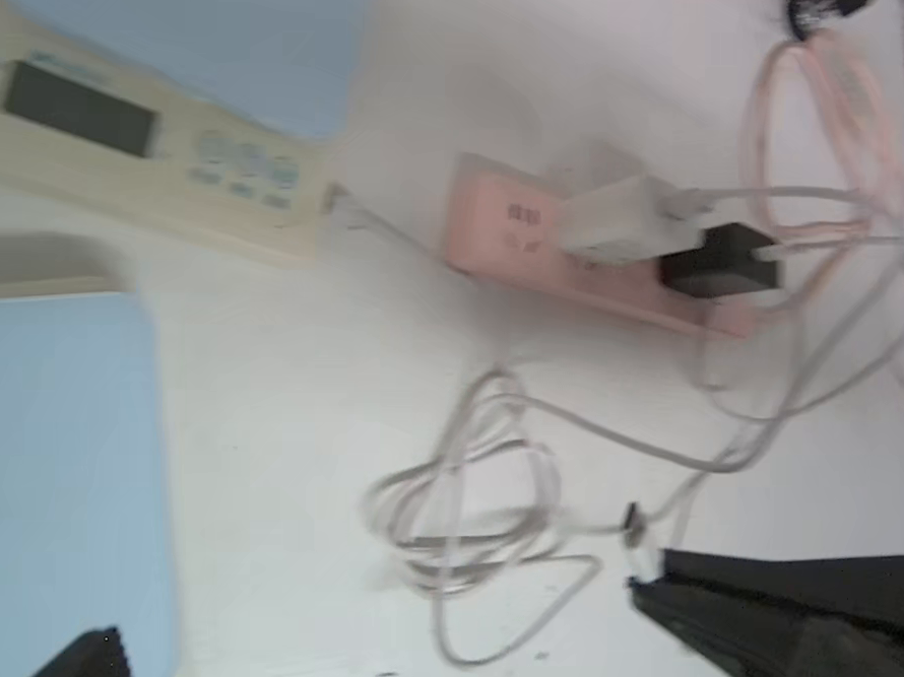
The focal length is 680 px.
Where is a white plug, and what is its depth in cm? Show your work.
Pixel: (623, 222)
Edges: (556, 239), (673, 209)
Size in the image = sqrt((673 - 556)^2 + (239 - 209)^2) = 121 px
Real size ≈ 6.0 cm
Distance = focal length * real size / size in the image = 680 * 6.0 / 121 = 33.7 cm
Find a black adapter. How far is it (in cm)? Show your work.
Pixel: (717, 269)
Edges: (658, 270), (756, 255)
Size in the image = sqrt((756 - 658)^2 + (270 - 255)^2) = 99 px
Real size ≈ 5.3 cm
Distance = focal length * real size / size in the image = 680 * 5.3 / 99 = 36.4 cm
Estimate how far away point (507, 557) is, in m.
0.348
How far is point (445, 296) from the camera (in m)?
0.346
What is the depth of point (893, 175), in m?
0.677
